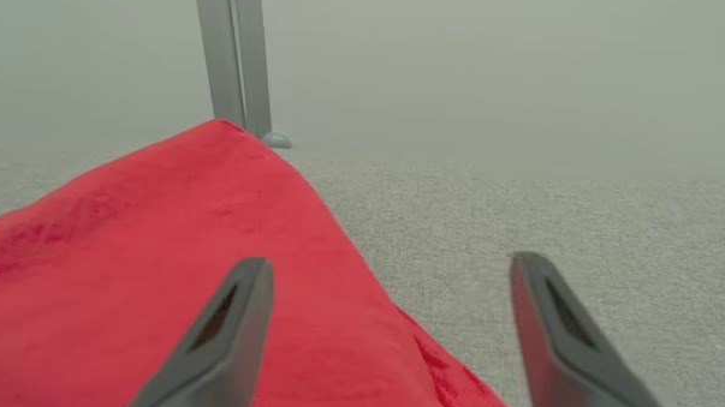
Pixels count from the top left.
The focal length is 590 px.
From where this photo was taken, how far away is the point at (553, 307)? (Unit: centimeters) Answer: 9.2 cm
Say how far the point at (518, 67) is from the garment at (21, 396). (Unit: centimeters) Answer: 63.5 cm
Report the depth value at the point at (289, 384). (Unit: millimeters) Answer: 215 mm
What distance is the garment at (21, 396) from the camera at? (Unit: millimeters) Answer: 196 mm
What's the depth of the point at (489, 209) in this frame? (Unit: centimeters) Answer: 35.8 cm
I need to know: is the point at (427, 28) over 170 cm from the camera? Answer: no
